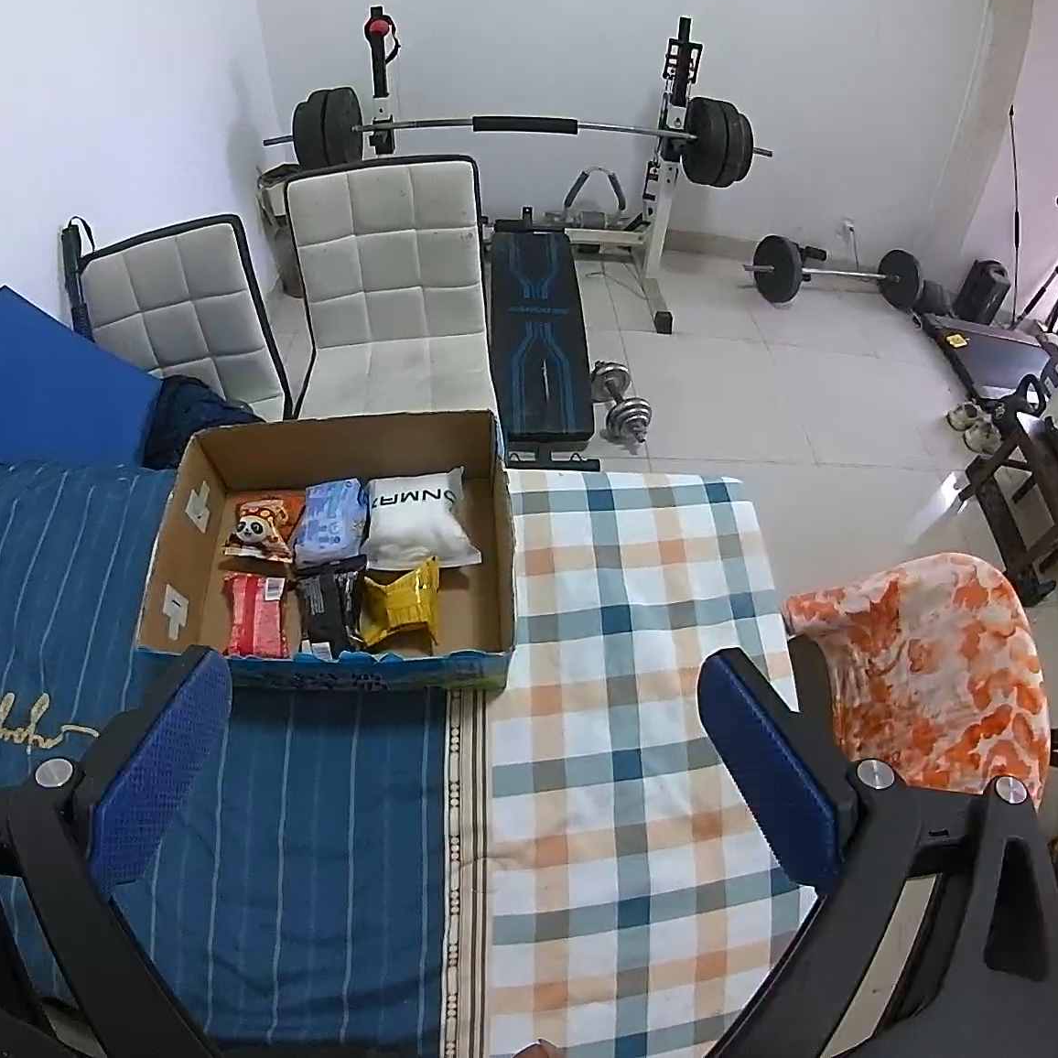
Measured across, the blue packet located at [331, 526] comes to 6.8 centimetres.
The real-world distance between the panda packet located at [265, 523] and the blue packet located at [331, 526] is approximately 7.4 centimetres.
